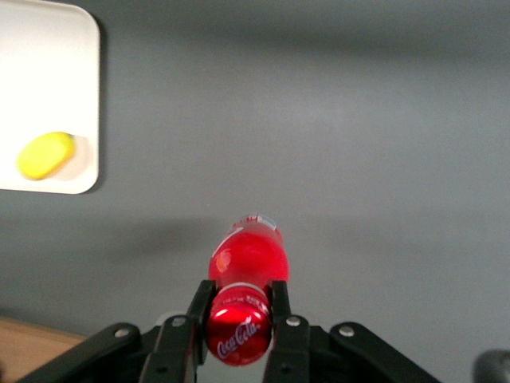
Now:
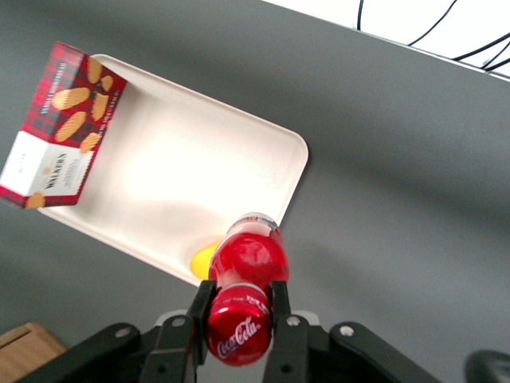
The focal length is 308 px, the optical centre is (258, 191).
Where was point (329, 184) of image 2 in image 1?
[133, 52]
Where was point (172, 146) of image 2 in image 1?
out of view
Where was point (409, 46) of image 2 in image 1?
out of view
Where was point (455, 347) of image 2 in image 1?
[293, 165]
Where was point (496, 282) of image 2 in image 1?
[309, 98]
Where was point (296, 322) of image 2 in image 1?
on the gripper
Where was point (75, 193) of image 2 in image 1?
out of view
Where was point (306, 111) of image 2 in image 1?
out of view
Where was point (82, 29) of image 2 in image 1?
out of view
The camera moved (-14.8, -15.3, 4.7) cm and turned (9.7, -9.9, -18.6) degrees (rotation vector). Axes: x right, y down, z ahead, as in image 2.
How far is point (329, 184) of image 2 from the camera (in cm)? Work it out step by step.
Same point in image 1: (133, 52)
Lens distortion: small
Corrected for the turn = (133, 52) rotated by (-9.7, 9.9, 18.6) degrees = (233, 94)
Disparity in x = 233 - 329 = -96 px
Pixels from centre = 233 - 258 = -25 px
Depth = (focal length * move right - pixels from centre * move ahead) / disparity = (308 * (-14.8) - (-25) * 4.7) / (-96) = (-4558.4 - (-117.5)) / (-96) = -4440.9 / (-96) = 46.3 cm
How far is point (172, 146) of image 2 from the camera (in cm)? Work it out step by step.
Same point in image 1: out of view, so can't triangulate
Depth: about 48.1 cm
